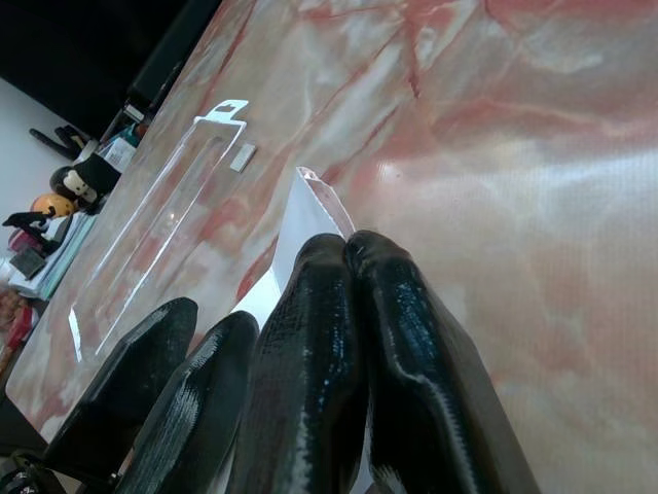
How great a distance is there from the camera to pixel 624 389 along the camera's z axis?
82 mm

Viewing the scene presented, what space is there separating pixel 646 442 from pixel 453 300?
0.052m

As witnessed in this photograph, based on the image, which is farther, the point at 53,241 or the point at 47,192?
the point at 47,192

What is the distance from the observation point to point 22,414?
38.5 centimetres

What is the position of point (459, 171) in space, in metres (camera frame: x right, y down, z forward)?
(0.045, -0.024, 0.139)

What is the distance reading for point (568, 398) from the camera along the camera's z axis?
88 mm

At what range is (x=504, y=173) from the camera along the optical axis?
12.6 cm

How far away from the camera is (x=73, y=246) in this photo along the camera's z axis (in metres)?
1.005

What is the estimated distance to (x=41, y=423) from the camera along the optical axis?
330 mm

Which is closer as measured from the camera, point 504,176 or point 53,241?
point 504,176

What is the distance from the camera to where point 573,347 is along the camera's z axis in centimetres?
9.2

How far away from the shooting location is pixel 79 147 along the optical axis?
4.479 feet

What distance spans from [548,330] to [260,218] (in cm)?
15.9

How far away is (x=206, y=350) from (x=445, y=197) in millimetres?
93

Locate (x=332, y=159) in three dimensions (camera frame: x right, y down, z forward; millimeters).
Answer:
(4, -41, 201)

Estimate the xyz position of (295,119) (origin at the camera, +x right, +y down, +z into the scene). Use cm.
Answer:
(-1.8, -7.5, 25.2)

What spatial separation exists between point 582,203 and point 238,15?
0.539 m

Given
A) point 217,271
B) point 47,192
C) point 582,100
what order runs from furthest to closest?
point 47,192 > point 217,271 > point 582,100

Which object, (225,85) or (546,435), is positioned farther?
(225,85)

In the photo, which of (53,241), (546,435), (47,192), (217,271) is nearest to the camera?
(546,435)

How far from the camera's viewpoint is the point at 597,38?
0.125m

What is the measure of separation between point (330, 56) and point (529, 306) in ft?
0.698

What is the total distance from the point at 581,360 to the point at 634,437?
1.6cm
